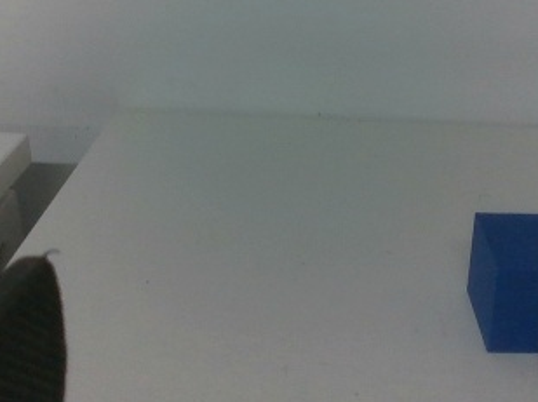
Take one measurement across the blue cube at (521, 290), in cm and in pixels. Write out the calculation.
Actual span ~ 7.0 cm
Edge pixels: (516, 352), (529, 215)
Span in the image = sqrt((529 - 516)**2 + (352 - 215)**2) = 138 px
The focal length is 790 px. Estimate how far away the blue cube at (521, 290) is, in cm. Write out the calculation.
Distance from the camera = focal length * actual span / span in the image = 790 * 7.0 / 138 = 40.1 cm
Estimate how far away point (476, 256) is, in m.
0.419
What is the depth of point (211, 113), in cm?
66.0
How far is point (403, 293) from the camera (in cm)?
43.9
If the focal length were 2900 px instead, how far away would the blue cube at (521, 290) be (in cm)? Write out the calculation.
Distance from the camera = focal length * actual span / span in the image = 2900 * 7.0 / 138 = 147.1 cm
